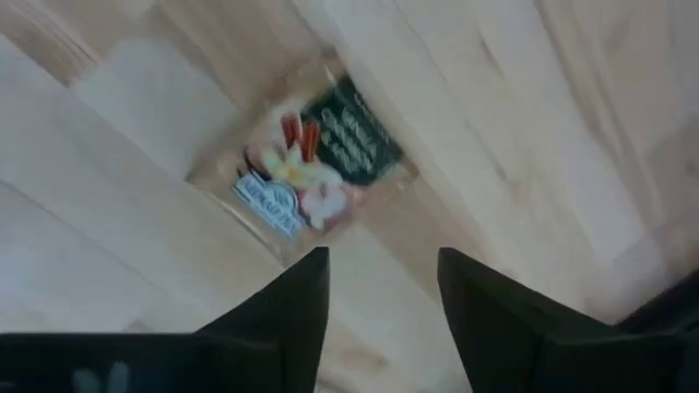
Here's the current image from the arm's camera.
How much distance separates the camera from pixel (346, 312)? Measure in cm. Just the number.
18.7

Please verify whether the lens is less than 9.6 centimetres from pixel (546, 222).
no

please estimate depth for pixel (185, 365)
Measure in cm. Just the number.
3.6

